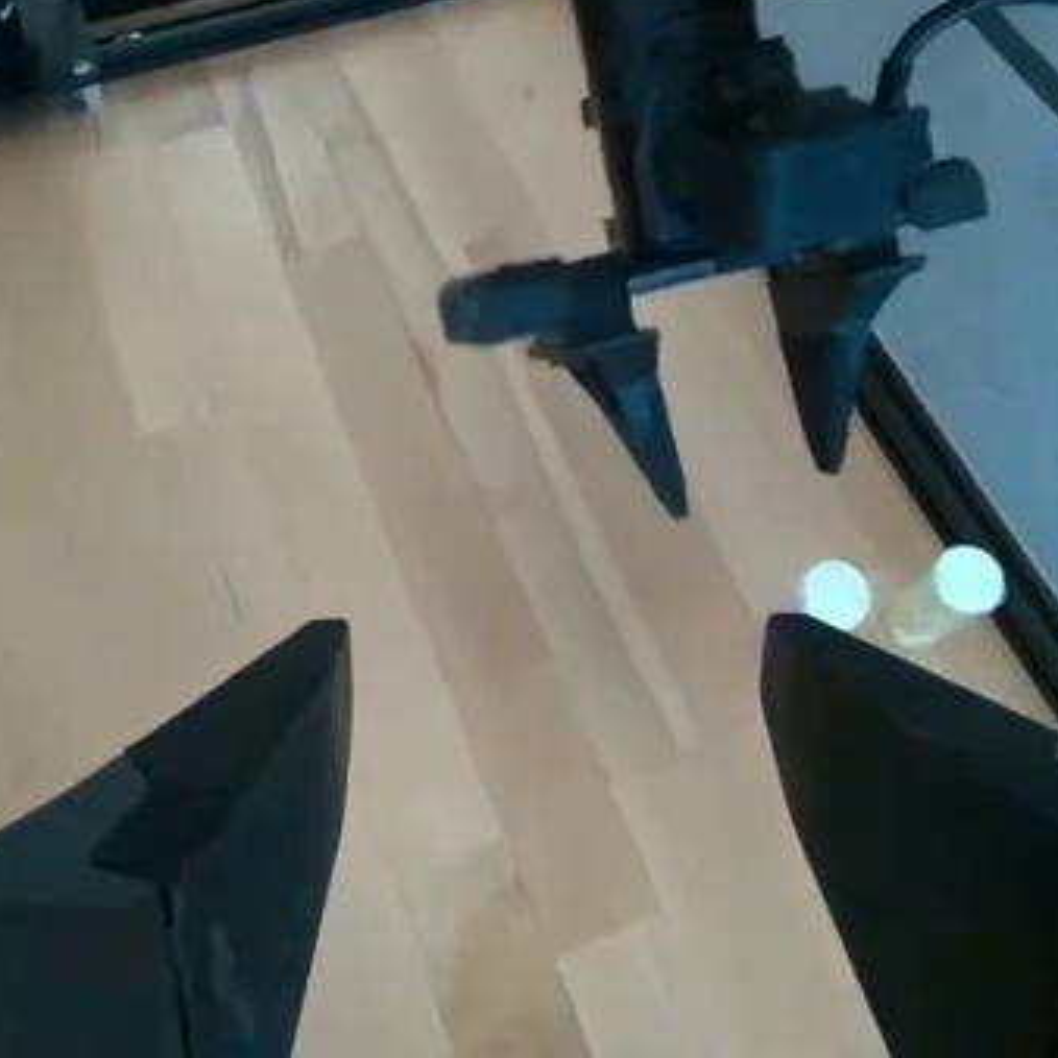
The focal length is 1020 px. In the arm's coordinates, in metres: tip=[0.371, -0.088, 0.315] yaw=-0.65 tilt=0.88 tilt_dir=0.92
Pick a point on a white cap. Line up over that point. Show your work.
White cap: at (837, 574)
Spot straight below the gripper: (503, 951)
Error right in the picture ≈ 0.133 m
Error up in the picture ≈ 0.130 m
Picture right, in the arm's axes = (cos(yaw), sin(yaw)) = (cos(-0.65), sin(-0.65)) = (0.796, -0.605)
Picture up, in the arm's axes = (-sin(yaw), cos(yaw)) = (0.605, 0.796)
Move = error right · picture right + error up · picture up = 0.133 · (0.796, -0.605) + 0.130 · (0.605, 0.796) = (0.185, 0.023) m
Goal = tip + move = (0.371, -0.088) + (0.185, 0.023) = (0.556, -0.065) m
Length of the move = √(0.185² + 0.023²) = 0.186 m
Lined up to begin with (within 0.02 m)? 0.186 ≥ 0.02, so no
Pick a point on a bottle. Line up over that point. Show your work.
Bottle: at (956, 599)
Spot straight below the gripper: (503, 951)
Error right in the picture ≈ 0.180 m
Error up in the picture ≈ 0.120 m
Picture right, in the arm's axes = (cos(yaw), sin(yaw)) = (cos(-0.65), sin(-0.65)) = (0.796, -0.605)
Picture up, in the arm's axes = (-sin(yaw), cos(yaw)) = (0.605, 0.796)
Move = error right · picture right + error up · picture up = 0.180 · (0.796, -0.605) + 0.120 · (0.605, 0.796) = (0.216, -0.013) m
Goal = tip + move = (0.371, -0.088) + (0.216, -0.013) = (0.587, -0.101) m
Length of the move = √(0.216² + (-0.013)²) = 0.216 m
Lined up to begin with (within 0.02 m)? 0.216 ≥ 0.02, so no
